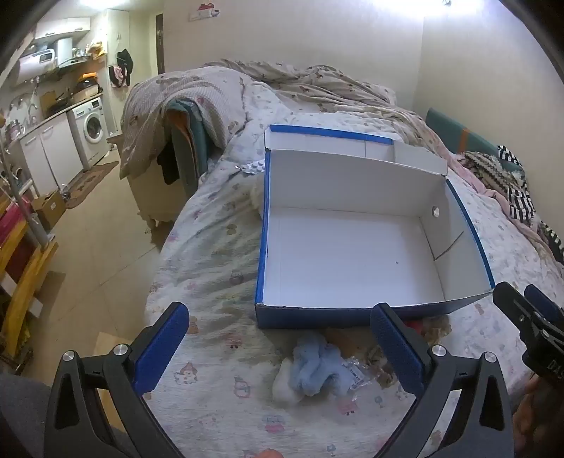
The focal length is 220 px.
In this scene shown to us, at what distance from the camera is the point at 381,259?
34.6 cm

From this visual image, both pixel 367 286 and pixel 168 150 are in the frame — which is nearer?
pixel 367 286

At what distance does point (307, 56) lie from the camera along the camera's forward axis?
3.850 ft

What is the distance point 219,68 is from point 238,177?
0.86 meters

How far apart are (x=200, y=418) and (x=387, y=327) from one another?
0.778ft

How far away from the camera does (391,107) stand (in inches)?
40.15

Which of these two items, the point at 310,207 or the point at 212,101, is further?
the point at 212,101

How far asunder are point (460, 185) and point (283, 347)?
0.95 meters

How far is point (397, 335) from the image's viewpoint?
0.07m

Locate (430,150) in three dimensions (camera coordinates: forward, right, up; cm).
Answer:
(89.4, 81.8, 48.5)

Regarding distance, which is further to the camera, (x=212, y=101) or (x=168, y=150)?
(x=168, y=150)

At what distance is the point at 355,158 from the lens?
303 mm

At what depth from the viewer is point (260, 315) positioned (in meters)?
0.21

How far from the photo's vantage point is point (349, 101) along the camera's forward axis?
3.752 feet

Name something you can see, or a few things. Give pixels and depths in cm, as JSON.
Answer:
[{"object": "box", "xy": [352, 260], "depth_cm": 34.3}]

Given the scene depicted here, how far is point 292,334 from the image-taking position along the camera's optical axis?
27.1 cm

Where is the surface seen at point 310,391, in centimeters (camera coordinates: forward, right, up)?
(18.2, 3.2, -15.5)

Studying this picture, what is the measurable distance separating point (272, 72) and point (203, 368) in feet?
5.36
